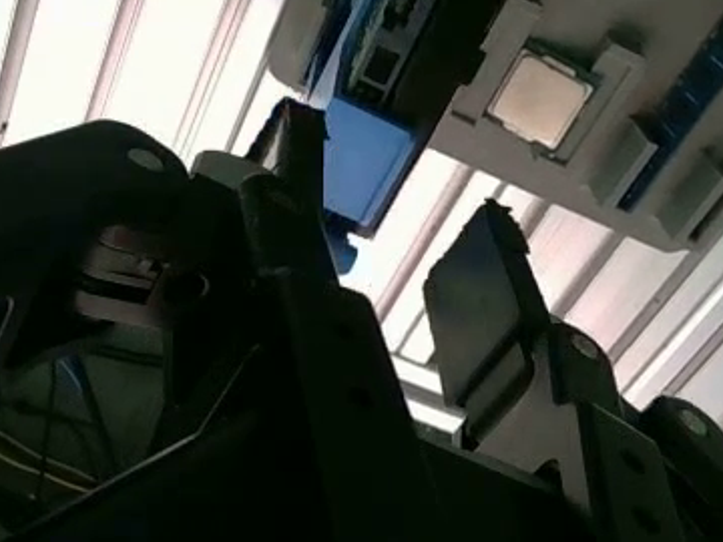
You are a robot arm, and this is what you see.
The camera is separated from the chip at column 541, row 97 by 32 centimetres.
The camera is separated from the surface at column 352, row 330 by 9 centimetres.
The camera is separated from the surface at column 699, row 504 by 11 centimetres.
